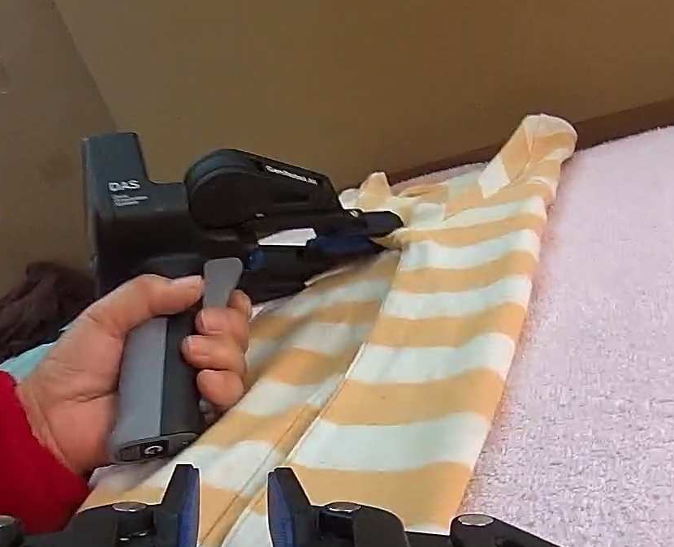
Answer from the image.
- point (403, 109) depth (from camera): 54 centimetres
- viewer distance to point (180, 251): 30 centimetres
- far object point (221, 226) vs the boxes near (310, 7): the boxes near (310, 7)
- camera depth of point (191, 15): 55 centimetres
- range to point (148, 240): 29 centimetres
